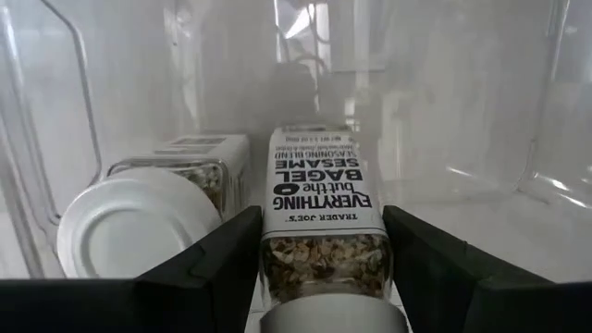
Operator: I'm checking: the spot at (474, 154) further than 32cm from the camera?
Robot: no
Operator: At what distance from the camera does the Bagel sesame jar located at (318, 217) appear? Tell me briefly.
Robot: Somewhere near 9.0cm.
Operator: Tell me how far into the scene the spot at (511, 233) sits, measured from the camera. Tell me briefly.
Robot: 21.2cm or so.
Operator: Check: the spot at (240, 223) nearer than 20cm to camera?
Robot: yes
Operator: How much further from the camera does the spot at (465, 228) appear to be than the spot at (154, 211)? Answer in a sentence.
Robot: It's 12.7cm farther away.
